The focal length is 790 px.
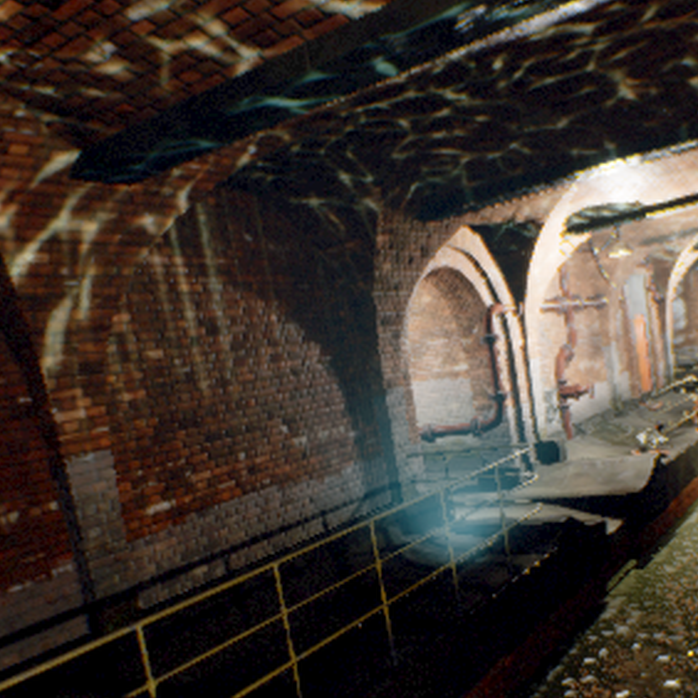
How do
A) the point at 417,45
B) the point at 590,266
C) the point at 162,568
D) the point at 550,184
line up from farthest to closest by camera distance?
the point at 590,266
the point at 550,184
the point at 162,568
the point at 417,45

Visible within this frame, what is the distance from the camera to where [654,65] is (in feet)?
23.8

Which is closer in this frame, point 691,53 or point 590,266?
point 691,53

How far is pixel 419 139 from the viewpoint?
333 inches

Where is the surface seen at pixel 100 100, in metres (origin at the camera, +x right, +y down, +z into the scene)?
(-1.57, -1.51, 5.45)

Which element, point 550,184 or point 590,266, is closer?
point 550,184

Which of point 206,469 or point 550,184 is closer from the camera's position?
point 206,469

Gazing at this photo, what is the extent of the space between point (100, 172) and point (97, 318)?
4.49 feet

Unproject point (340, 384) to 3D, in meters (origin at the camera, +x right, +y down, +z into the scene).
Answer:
(-0.09, 0.54, 10.32)

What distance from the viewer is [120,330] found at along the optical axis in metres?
7.68

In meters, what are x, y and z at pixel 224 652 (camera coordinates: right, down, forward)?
(-1.16, 2.84, 7.04)

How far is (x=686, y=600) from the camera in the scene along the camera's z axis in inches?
567

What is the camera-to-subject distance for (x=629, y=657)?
11982mm

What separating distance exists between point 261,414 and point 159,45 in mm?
4798

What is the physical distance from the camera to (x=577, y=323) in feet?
58.6

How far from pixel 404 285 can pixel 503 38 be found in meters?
5.23

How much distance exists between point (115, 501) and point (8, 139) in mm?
3037

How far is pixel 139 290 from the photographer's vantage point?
26.1 ft

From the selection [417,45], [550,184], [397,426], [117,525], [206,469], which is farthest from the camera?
[397,426]

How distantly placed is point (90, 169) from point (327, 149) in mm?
2906

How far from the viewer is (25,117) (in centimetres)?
561

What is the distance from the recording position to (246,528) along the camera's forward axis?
8.51 meters

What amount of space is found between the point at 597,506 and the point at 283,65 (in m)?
9.90
